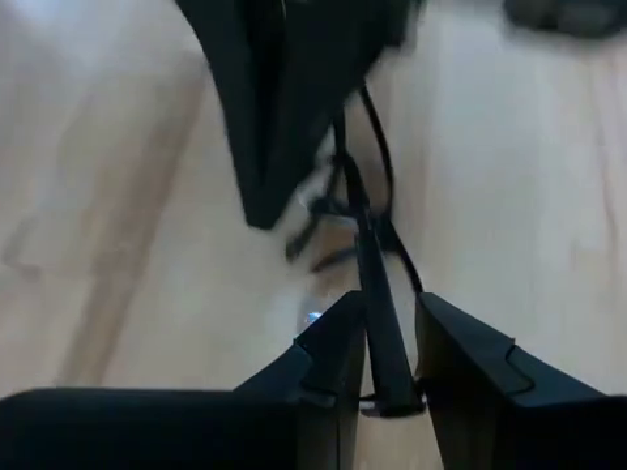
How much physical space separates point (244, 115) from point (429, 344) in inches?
3.22

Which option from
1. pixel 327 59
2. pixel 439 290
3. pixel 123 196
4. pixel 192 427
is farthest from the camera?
pixel 123 196

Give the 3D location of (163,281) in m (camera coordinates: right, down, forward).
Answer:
(-0.061, 0.019, 0.179)

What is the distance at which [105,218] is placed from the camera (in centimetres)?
19.3

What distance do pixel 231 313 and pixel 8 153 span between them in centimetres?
14.0

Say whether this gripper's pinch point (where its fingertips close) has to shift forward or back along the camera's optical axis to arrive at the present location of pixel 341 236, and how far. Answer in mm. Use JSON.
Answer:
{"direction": "forward", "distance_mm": 68}

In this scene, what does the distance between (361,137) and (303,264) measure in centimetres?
6.5

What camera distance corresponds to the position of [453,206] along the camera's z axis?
174mm

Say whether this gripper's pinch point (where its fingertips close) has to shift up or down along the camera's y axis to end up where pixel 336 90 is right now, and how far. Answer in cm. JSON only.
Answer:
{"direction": "up", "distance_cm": 6.0}

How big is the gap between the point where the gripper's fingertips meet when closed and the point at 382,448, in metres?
0.066

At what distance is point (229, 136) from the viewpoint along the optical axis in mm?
130

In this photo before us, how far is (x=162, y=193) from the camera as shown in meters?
0.194

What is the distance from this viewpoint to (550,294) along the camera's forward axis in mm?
155

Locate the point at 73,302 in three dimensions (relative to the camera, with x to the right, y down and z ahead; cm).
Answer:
(-9.7, 2.8, 18.1)

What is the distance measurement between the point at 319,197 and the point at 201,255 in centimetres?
5.5

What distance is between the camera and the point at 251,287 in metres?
0.173

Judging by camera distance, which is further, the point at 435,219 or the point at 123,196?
the point at 123,196

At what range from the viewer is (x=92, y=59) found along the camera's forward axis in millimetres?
230

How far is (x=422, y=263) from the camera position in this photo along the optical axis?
0.548ft

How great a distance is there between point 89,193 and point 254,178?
106 millimetres

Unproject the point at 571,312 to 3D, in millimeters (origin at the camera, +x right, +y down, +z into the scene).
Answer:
(98, 30, 152)

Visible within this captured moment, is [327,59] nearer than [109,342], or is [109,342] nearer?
[327,59]

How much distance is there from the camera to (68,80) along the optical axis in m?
0.226

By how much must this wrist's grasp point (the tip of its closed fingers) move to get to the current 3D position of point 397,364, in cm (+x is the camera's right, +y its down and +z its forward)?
(0.0, 1.1, -0.9)

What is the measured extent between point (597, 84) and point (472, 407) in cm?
19.1

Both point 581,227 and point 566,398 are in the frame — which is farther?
point 581,227

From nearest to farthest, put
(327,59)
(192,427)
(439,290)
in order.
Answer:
(192,427) → (327,59) → (439,290)
